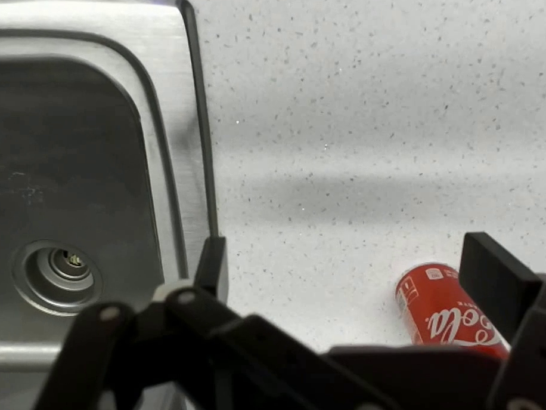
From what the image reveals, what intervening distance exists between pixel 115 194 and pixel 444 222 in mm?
339

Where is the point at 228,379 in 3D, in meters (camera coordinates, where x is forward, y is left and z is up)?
(0.094, 0.010, -0.038)

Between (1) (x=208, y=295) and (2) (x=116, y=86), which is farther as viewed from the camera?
(2) (x=116, y=86)

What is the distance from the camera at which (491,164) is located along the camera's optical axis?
324 mm

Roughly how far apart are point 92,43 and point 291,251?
21.3 centimetres

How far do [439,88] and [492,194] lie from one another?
0.317ft

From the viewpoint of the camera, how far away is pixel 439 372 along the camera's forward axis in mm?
88

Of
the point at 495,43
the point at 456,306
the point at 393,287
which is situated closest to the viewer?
the point at 495,43

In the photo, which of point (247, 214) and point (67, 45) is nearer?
point (67, 45)

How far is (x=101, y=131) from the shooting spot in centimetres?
44.5

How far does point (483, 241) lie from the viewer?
0.151 m

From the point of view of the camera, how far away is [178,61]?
28.7 cm

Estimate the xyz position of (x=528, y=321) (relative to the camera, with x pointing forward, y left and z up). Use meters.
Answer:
(0.094, -0.054, -0.025)

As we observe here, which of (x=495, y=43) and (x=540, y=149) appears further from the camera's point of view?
(x=540, y=149)

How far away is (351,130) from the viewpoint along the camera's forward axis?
31.2 centimetres

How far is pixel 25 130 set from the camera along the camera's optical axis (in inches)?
17.55

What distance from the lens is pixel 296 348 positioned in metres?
0.087

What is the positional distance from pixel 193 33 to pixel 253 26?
0.128ft

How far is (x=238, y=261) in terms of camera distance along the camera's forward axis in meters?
0.365

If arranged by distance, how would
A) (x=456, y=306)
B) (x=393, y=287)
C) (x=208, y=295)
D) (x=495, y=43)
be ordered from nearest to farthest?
(x=208, y=295) → (x=495, y=43) → (x=456, y=306) → (x=393, y=287)

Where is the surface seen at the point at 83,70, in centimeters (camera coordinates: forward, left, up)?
(30.3, 13.4, 9.5)

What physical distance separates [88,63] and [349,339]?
12.51 inches

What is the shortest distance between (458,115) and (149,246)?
360mm
